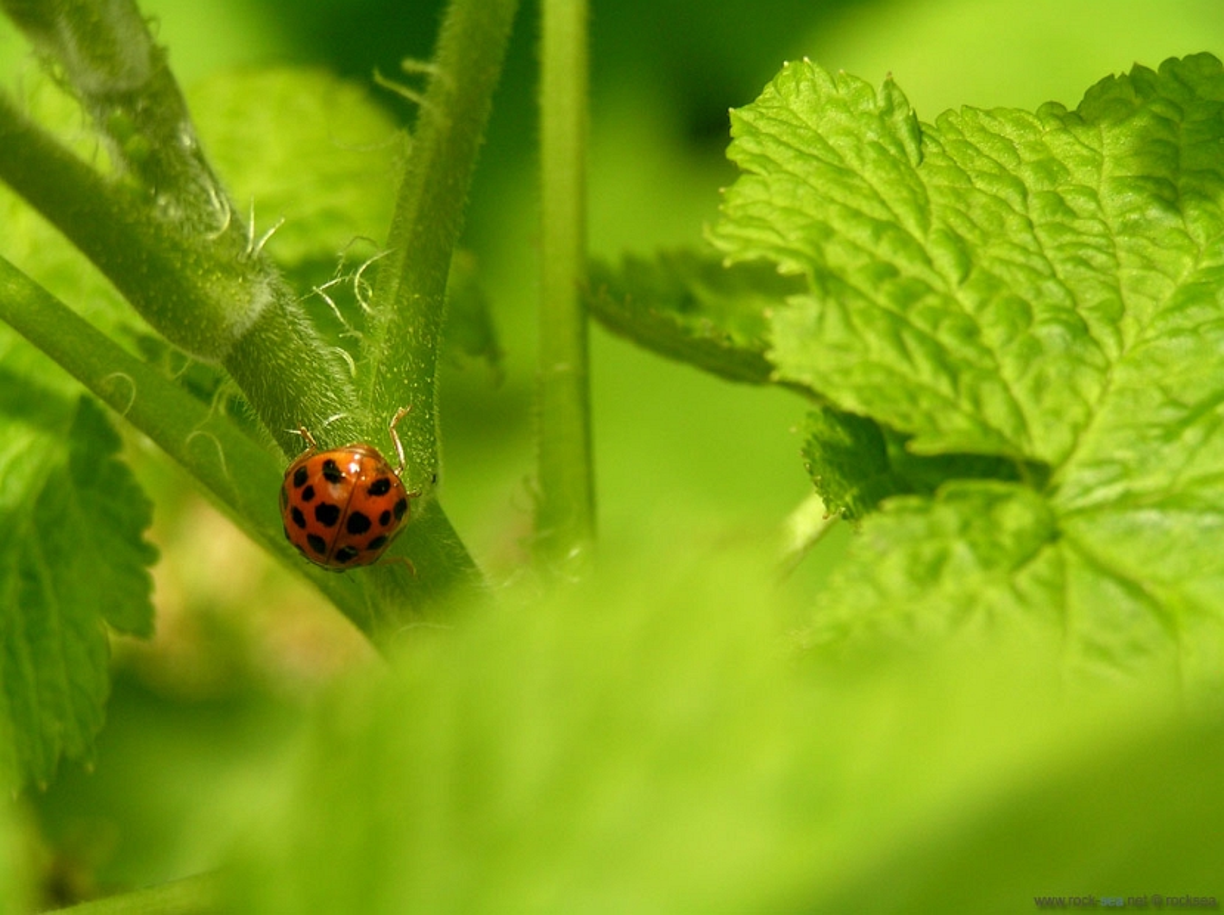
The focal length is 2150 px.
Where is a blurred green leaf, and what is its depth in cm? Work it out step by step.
Location: (301, 157)
Endpoints: (213, 77), (386, 232)
Apparent size = √((386 - 213)² + (232 - 77)²) = 232 px
Real size ≈ 1.3 cm
Depth = focal length · real size / apparent size = 2150 · 1.3 / 232 = 12.0 cm
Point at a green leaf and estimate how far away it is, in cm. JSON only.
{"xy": [693, 309], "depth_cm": 11.5}
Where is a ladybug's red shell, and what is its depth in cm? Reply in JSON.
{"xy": [343, 505], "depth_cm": 8.9}
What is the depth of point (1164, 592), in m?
0.078
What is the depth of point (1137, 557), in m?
0.079
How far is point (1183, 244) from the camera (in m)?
0.086
